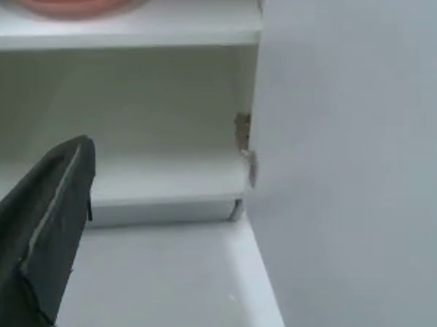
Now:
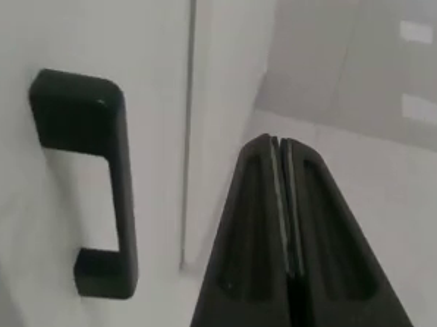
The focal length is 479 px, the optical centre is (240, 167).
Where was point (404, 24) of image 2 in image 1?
out of view
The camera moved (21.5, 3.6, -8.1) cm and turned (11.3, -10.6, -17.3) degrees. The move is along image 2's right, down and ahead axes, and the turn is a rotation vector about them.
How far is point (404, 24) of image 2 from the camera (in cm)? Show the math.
Same point in image 1: out of view, so can't triangulate
Estimated depth ≈ 104.5 cm
